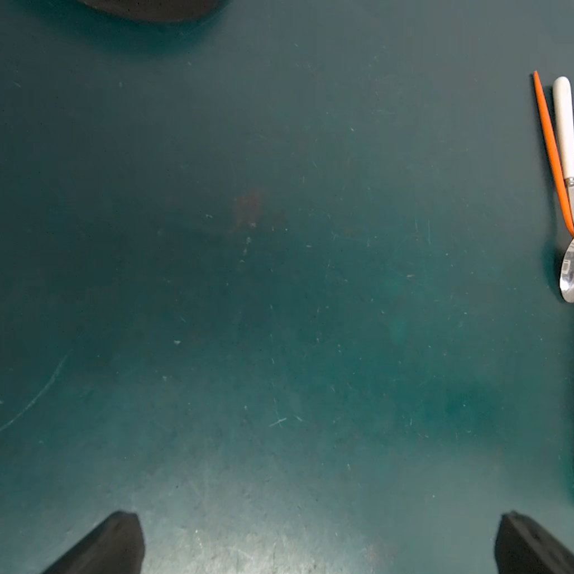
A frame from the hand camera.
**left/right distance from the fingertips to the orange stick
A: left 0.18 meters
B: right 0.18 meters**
B: right 0.18 meters

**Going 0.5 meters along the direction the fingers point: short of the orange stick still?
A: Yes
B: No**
B: No

